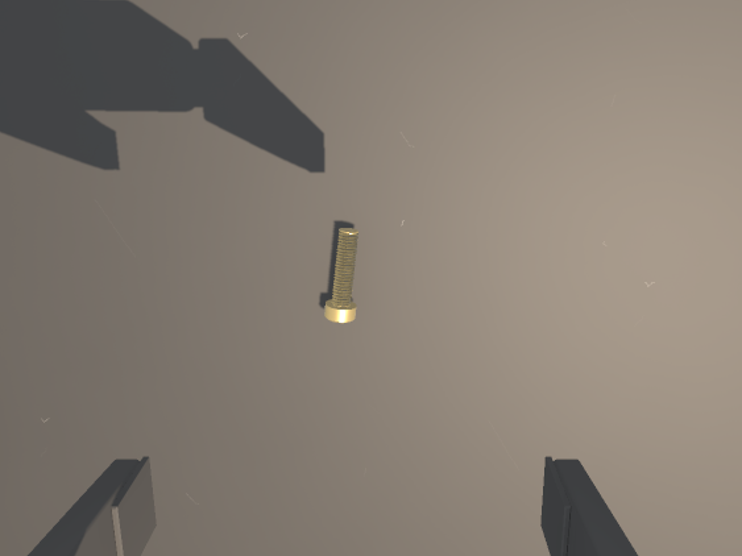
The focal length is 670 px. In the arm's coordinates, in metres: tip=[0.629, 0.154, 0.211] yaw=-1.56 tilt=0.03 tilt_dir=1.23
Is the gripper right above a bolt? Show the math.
Bolt: pixel (343, 278)
Spot straight below the gripper: (386, 253)
Error right in the image ≈ -0.021 m
Error up in the image ≈ -0.010 m
Image right, in the arm's axes = (cos(yaw), sin(yaw)) = (cos(-1.56), sin(-1.56)) = (0.011, -1.000)
Image up, in the arm's axes = (-sin(yaw), cos(yaw)) = (1.000, 0.011)
Move = error right · image right + error up · image up = -0.021 · (0.011, -1.000) + (-0.010) · (1.000, 0.011) = (-0.010, 0.021) m
Target = tip + move = (0.629, 0.154) + (-0.010, 0.021) = (0.619, 0.175) m
Distance to move = √((-0.010)² + 0.021²) = 0.023 m
Lined up (within 0.02 m)? 0.023 ≥ 0.02, so no
